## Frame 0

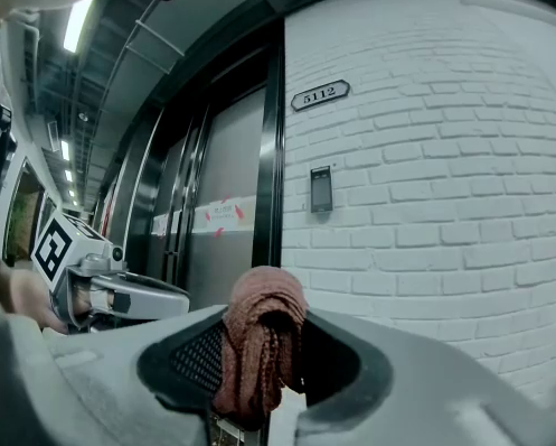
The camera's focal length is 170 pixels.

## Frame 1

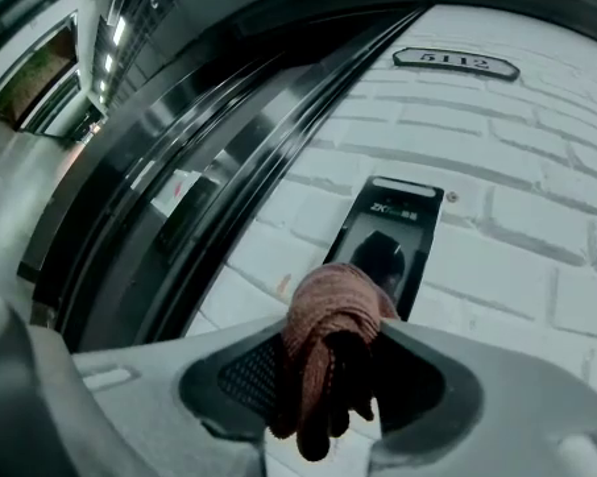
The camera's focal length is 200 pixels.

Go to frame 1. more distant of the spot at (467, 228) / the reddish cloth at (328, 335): the spot at (467, 228)
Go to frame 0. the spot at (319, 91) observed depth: 632 mm
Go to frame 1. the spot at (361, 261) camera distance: 141 mm
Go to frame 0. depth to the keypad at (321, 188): 533 mm
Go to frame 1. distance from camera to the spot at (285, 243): 207 mm
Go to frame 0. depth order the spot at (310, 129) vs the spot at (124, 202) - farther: the spot at (124, 202)
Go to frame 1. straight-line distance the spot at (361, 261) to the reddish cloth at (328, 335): 74 mm
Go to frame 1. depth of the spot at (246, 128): 270 mm
